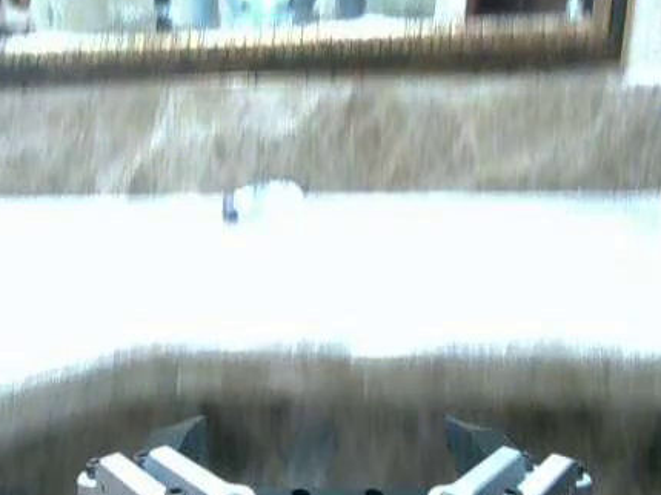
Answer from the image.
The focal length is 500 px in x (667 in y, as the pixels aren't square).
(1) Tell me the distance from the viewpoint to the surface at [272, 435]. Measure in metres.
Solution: 0.378
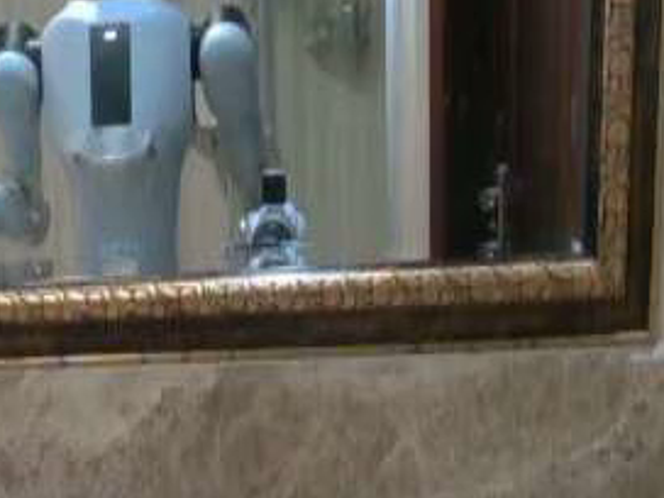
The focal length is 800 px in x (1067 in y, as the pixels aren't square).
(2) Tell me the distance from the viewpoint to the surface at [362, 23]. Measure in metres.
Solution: 2.851
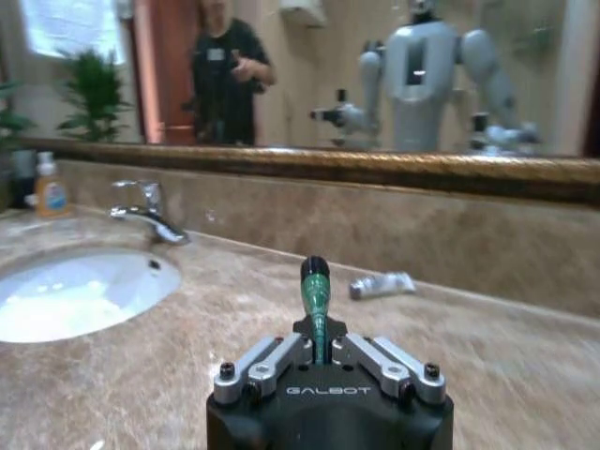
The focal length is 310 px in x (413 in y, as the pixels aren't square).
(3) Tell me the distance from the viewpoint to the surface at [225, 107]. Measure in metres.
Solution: 1.643
